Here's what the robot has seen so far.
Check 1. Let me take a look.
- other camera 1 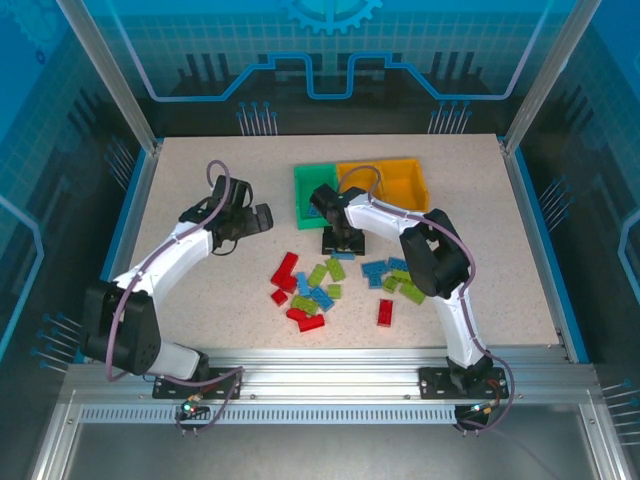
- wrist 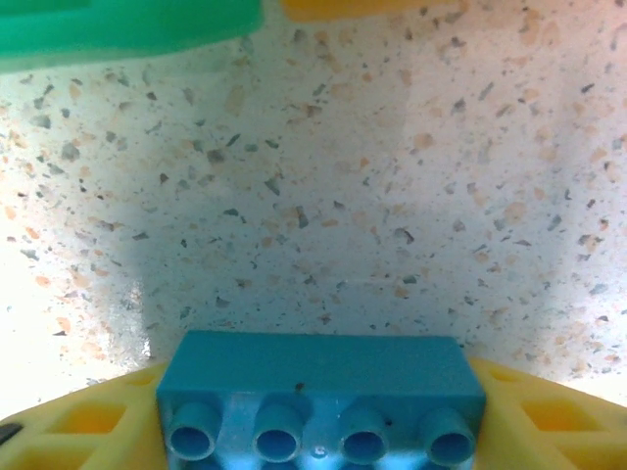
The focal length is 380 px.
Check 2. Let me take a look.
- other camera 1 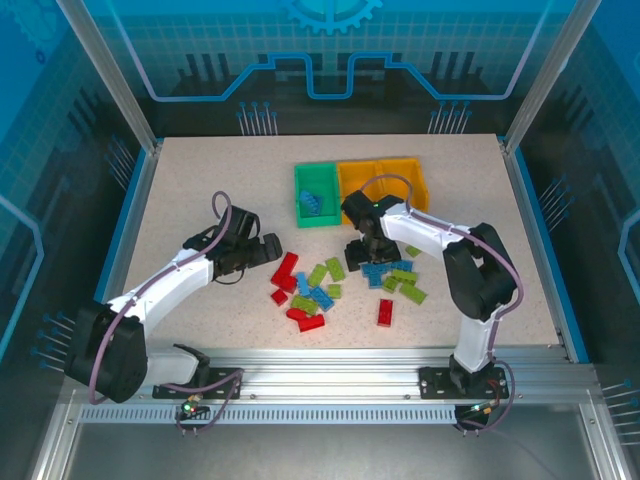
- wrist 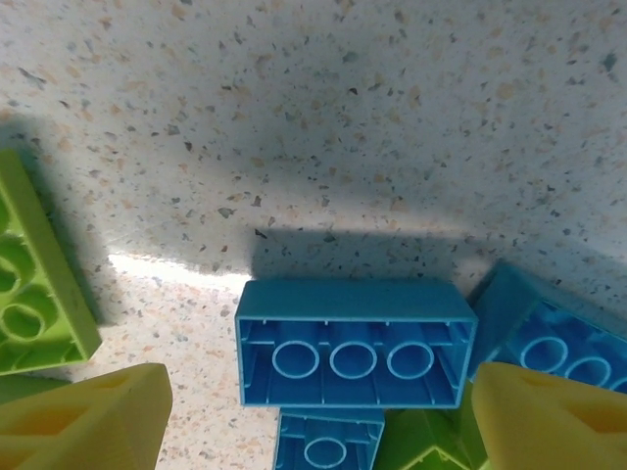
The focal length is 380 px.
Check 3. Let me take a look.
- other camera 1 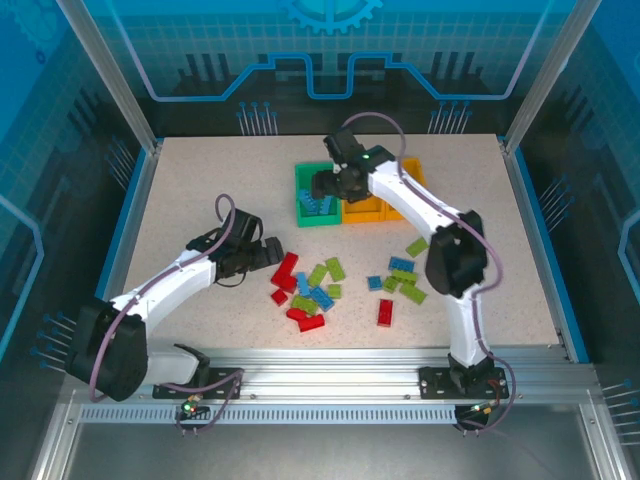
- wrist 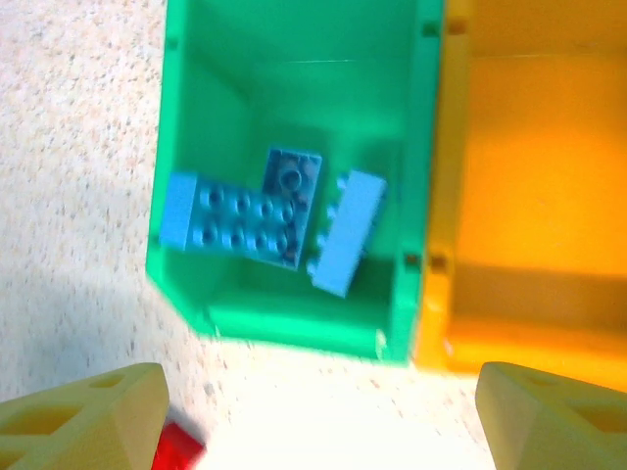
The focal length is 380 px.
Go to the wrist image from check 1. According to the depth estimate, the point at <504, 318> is 3.5 in from the camera.
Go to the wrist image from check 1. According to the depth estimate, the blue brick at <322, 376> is 3.1 in from the camera.
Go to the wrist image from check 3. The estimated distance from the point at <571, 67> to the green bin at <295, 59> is 6.0 in.
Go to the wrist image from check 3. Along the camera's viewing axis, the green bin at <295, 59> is 9.2 in out.
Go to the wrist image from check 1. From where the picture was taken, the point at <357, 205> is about 3.1 in away.
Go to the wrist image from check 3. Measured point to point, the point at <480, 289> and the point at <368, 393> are 3.5 in apart.
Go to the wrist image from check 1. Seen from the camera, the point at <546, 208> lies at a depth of 3.1 in.
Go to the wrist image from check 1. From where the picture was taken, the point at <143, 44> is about 2.7 in away.
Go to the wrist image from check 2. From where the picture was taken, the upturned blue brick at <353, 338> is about 4.1 in away.
